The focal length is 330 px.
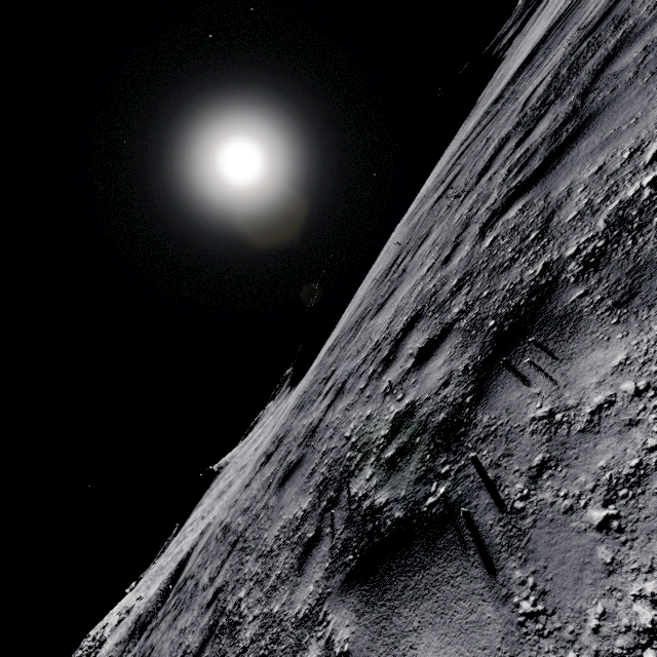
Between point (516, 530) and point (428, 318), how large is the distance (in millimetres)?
2757

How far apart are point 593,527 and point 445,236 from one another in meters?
5.28

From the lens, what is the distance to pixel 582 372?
167 cm

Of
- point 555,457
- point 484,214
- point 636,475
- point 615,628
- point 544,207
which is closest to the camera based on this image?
point 615,628

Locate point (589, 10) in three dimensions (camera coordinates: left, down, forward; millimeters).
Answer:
(-5847, -7110, 7352)

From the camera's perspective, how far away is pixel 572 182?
2900mm

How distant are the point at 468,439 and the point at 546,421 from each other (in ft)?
1.79

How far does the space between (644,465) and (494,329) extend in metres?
1.51

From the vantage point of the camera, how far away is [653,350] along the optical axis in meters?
1.41

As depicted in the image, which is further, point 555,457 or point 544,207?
point 544,207

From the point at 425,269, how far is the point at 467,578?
15.7ft

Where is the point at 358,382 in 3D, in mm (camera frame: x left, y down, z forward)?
(-480, 854, 5207)

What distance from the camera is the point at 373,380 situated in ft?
14.9

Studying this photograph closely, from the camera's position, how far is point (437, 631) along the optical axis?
1.52 metres

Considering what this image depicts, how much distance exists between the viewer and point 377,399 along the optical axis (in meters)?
3.94

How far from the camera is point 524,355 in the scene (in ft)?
6.96

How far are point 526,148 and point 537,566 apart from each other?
17.3 ft

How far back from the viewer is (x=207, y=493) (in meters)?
72.1

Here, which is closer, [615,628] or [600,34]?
[615,628]

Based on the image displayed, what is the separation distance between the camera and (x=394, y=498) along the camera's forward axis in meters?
2.46

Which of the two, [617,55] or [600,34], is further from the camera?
[600,34]

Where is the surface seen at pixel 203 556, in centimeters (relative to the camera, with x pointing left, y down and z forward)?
(405, 742, 1067)

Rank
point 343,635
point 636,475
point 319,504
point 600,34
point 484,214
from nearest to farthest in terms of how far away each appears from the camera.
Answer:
point 636,475
point 343,635
point 319,504
point 484,214
point 600,34
